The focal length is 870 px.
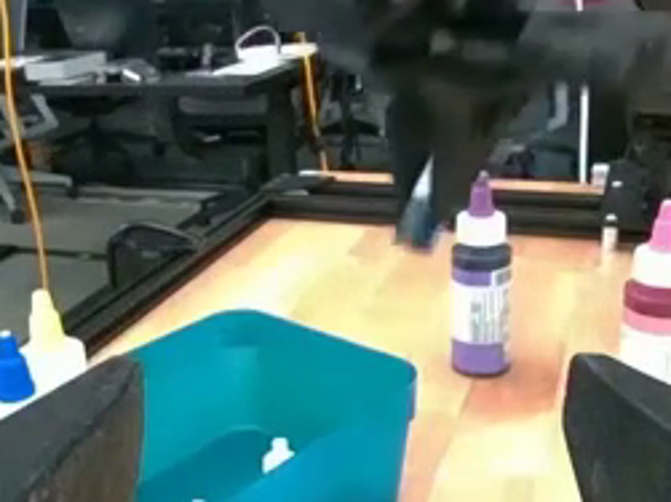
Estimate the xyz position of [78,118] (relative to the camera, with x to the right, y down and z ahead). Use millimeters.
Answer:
(-1144, -587, 3778)

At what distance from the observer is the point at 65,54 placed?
2.627 meters

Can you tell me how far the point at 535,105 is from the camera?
0.359 m

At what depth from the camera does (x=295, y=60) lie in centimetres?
234.3

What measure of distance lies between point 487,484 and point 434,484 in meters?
0.026

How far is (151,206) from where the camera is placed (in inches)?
143.35

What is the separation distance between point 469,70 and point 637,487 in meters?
0.272

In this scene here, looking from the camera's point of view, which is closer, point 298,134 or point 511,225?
point 511,225

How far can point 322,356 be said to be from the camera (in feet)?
1.407

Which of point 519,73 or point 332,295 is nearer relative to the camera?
point 519,73

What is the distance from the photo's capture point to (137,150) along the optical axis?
372.4 cm

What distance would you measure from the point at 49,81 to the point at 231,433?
2.092 meters

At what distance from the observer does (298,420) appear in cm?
44.9

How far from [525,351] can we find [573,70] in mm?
283

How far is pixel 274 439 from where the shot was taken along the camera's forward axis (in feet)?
1.506

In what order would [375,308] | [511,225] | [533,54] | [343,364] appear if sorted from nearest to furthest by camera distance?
[533,54], [343,364], [375,308], [511,225]

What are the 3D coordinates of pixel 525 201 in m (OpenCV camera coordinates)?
(0.175, -0.046, 0.818)

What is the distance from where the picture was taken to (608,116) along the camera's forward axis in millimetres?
1027

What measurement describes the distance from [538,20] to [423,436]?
0.768ft

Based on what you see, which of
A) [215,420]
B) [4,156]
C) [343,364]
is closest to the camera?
[343,364]

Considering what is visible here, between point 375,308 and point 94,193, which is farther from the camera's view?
point 94,193

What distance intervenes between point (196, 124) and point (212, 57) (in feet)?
2.924

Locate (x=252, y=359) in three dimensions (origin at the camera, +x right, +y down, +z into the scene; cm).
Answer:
(-4.4, 5.7, 45.3)
